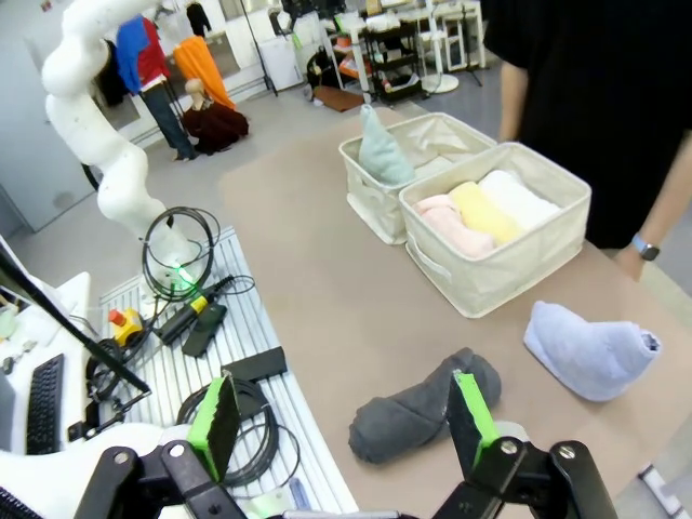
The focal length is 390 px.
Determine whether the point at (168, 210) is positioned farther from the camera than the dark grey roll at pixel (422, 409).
Yes
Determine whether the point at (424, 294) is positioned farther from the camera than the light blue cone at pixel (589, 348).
Yes
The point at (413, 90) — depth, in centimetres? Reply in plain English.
The point at (413, 90) is at a depth of 313.5 centimetres.
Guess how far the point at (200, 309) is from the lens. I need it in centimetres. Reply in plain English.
The estimated depth of the point at (200, 309) from the camera is 94.6 centimetres.
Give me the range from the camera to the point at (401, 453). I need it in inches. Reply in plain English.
The point at (401, 453) is at a depth of 18.3 inches.
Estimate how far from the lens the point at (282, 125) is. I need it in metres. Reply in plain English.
The point at (282, 125) is at a depth of 3.389 metres.
